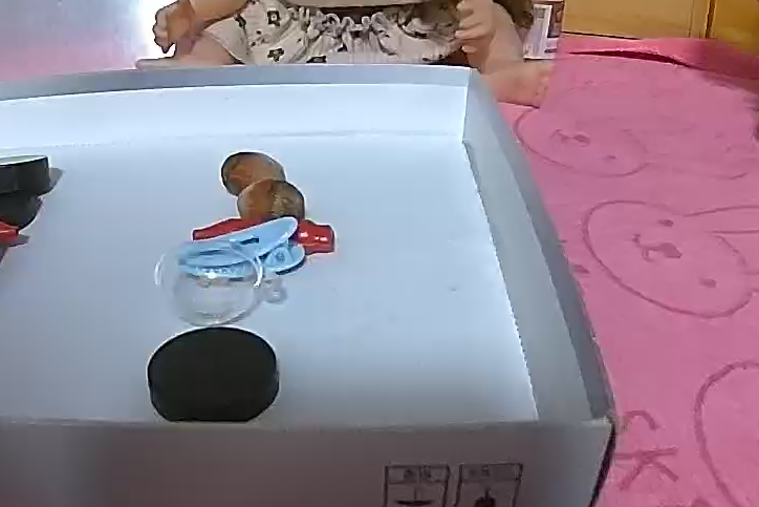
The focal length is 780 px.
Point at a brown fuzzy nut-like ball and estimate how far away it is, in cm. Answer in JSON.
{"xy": [268, 199], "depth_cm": 25.4}
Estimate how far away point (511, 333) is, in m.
0.22
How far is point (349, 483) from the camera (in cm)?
14.7
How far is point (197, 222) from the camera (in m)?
0.27
